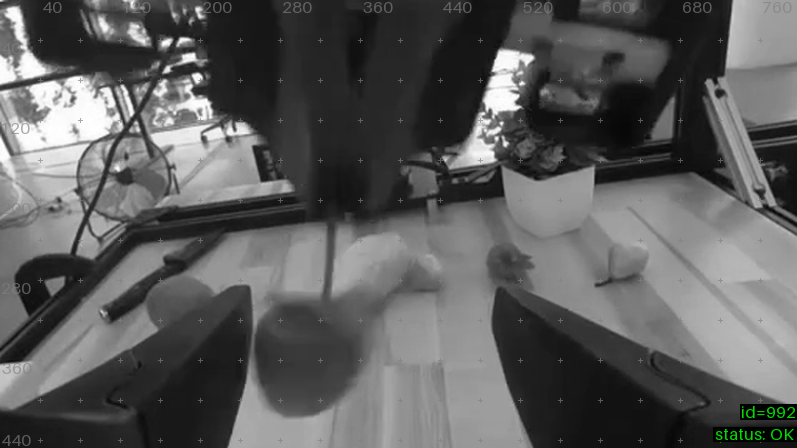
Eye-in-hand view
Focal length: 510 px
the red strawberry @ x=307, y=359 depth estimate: 4 in
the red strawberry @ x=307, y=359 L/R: left
